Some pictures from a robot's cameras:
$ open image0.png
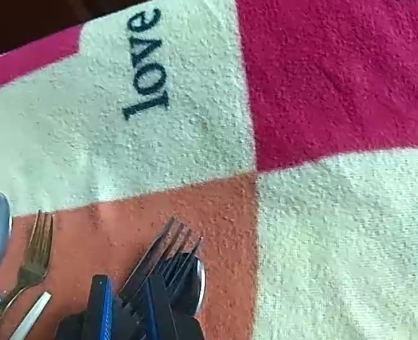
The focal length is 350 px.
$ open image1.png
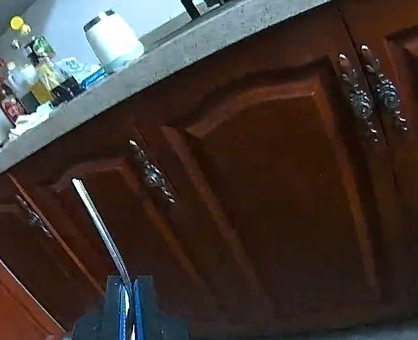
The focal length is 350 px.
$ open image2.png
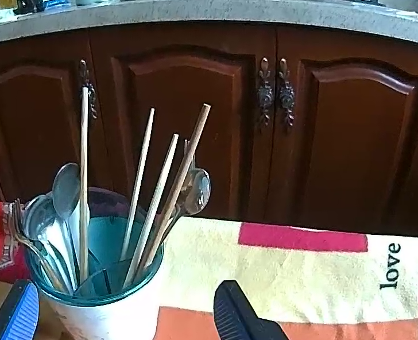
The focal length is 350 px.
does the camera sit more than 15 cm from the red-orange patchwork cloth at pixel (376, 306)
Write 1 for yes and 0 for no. 1
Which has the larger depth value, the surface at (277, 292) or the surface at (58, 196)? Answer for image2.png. Farther: the surface at (277, 292)
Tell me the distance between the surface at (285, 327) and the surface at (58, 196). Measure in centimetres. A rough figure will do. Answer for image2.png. 27 cm
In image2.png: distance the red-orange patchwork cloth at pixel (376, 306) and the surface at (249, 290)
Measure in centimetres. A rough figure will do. Estimated: 16 cm.
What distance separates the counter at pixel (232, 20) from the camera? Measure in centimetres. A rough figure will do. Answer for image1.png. Depth: 47 cm.
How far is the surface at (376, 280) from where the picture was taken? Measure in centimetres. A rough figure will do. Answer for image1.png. I'd estimate 66 cm.
